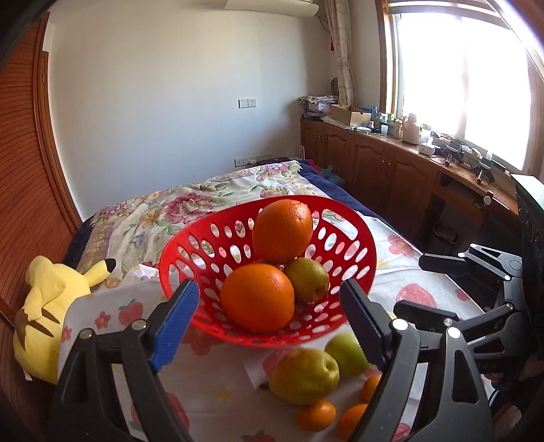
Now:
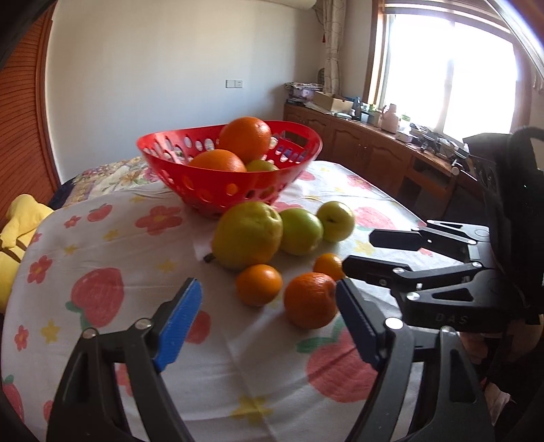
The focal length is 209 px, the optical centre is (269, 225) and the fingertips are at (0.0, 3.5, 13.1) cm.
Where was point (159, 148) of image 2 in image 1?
[185, 253]
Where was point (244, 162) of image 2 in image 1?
[286, 271]
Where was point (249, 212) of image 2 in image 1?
[309, 376]
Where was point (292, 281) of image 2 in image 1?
[344, 412]
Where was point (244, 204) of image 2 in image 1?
[304, 366]
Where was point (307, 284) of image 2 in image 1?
[357, 420]
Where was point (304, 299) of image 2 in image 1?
[354, 431]
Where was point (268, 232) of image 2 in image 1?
[327, 389]
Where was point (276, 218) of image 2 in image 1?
[334, 369]
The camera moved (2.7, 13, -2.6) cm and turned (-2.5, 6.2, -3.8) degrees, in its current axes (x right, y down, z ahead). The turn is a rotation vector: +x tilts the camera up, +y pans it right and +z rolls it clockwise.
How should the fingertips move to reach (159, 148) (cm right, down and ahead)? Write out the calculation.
Match in image 1: (185, 253)
Lens distortion: too large to triangulate
Estimated depth ≈ 26.2 cm
Right of the camera ≈ -16.2 cm
Down from the camera ≈ -11.4 cm
Offset = (right, down, depth) − fingertips = (-16.2, -11.4, 26.2) − (0.0, 3.5, 13.1) = (-16.2, -14.9, 13.1) cm
Between the fingers? no
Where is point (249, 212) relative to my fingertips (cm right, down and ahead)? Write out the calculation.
Match in image 1: (309, 376)
Lens distortion: too large to triangulate
Estimated depth ≈ 17.1 cm
Right of the camera = (x − centre x) × depth / focal length = (249 − 269) × 17.1 / 209 = -1.6 cm
Down from the camera = (y − centre y) × depth / focal length = (212 − 225) × 17.1 / 209 = -1.1 cm
Offset = (right, down, depth) − fingertips = (-1.6, -1.1, 17.1) − (0.0, 3.5, 13.1) = (-1.6, -4.6, 4.0) cm
Between the fingers? no
